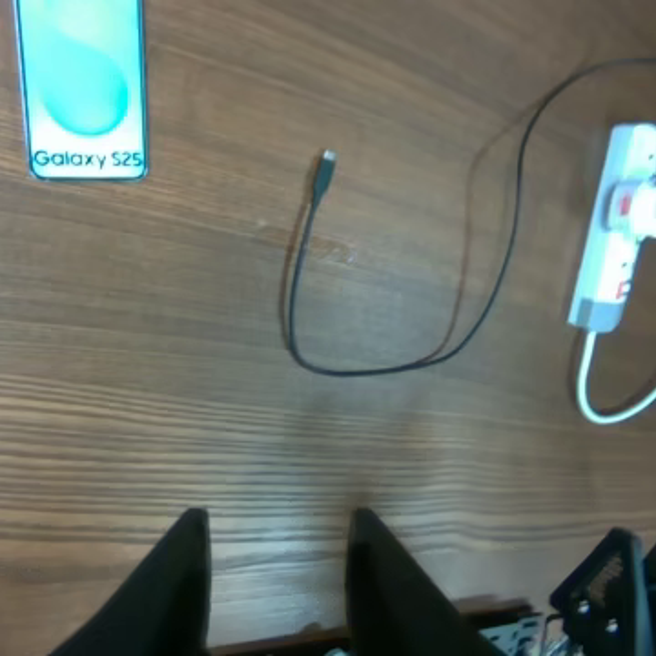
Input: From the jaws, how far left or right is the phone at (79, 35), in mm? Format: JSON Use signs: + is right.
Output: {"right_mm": -120}
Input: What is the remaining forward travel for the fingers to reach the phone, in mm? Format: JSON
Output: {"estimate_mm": 311}
